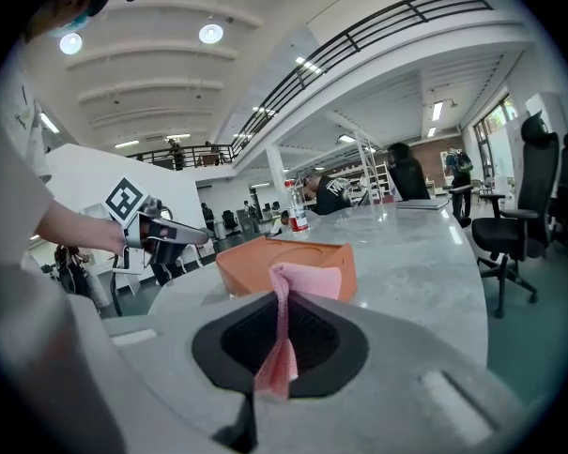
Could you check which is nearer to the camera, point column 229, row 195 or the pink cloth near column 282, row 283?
the pink cloth near column 282, row 283

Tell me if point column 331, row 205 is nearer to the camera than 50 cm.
no

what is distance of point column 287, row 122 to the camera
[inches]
100.4 in

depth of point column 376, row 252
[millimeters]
285 mm

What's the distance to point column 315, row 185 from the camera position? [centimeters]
142.0 cm

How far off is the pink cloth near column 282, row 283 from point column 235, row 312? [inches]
1.6 in

